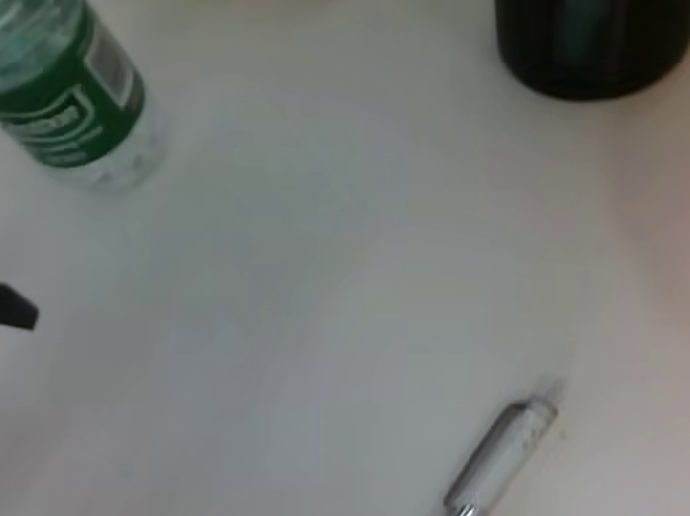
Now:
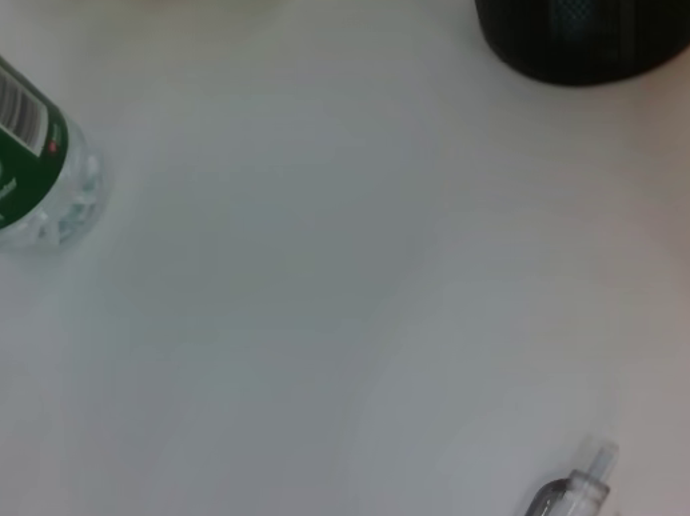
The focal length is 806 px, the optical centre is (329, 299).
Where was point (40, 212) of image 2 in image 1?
[111, 157]
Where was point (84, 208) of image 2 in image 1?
[144, 161]
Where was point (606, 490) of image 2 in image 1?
[555, 412]
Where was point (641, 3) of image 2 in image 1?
[625, 38]
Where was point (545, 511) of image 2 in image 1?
[508, 423]
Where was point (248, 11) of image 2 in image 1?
[302, 11]
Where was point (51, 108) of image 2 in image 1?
[135, 73]
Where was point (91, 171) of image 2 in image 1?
[156, 129]
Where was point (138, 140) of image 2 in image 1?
[197, 108]
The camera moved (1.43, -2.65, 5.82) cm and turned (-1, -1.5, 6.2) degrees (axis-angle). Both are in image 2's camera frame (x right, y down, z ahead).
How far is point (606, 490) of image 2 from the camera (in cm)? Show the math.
Match in image 1: (555, 412)
Lens distortion: small
Corrected for the turn = (555, 412) rotated by (1, 1.5, -6.2) degrees = (588, 372)
Shift in y = 372 - 490 = -118 px
Pixels from centre = 372 - 299 = 73 px
Depth = (focal length * move down - pixels from centre * move ahead) / shift = (806 * (-2.65) - 73 * 5.82) / (-118) = (-2135.9 - 424.86) / (-118) = -2560.76 / (-118) = 21.7 cm
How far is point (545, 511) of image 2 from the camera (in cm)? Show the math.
Match in image 1: (508, 423)
Lens distortion: small
Corrected for the turn = (508, 423) rotated by (1, 1.5, -6.2) degrees = (541, 388)
Shift in y = 388 - 511 = -123 px
Pixels from centre = 388 - 299 = 89 px
Depth = (focal length * move down - pixels from centre * move ahead) / shift = (806 * (-2.65) - 89 * 5.82) / (-123) = (-2135.9 - 517.98) / (-123) = -2653.88 / (-123) = 21.6 cm
